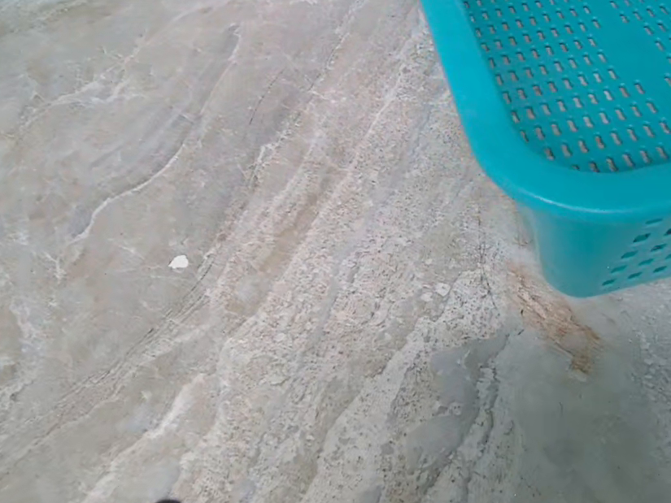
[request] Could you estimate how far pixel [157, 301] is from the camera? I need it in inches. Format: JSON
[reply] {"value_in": 10.4}
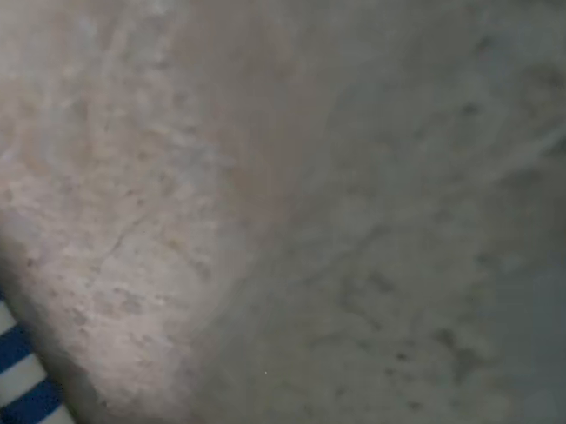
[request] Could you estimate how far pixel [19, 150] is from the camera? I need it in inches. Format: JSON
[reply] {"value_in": 2.9}
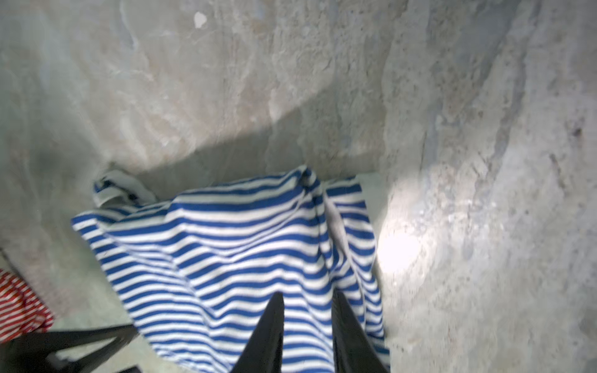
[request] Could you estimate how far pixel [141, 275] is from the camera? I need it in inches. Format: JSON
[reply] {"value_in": 6.8}
